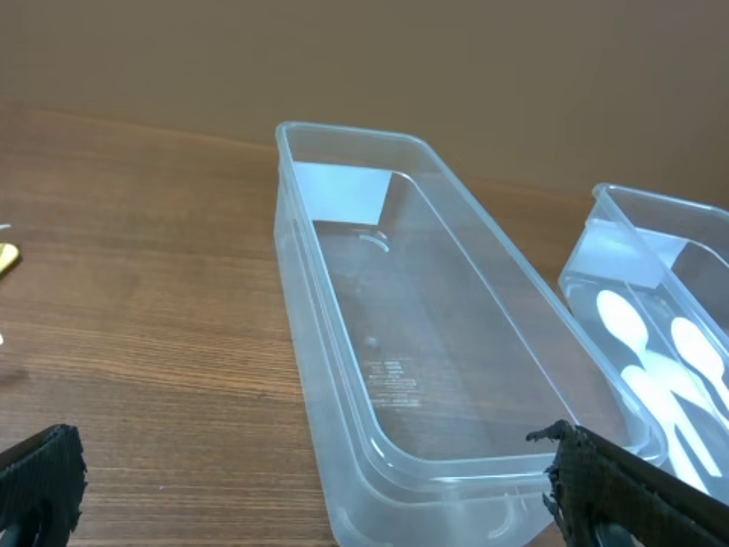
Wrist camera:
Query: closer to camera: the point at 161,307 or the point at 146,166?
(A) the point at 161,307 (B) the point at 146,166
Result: (A)
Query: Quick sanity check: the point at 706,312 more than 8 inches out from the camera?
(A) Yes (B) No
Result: (A)
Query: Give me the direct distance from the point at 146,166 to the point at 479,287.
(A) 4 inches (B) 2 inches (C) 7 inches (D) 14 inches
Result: (D)
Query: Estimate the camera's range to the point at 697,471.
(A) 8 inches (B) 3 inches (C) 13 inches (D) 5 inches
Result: (C)
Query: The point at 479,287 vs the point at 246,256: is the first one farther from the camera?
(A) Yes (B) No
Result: (B)
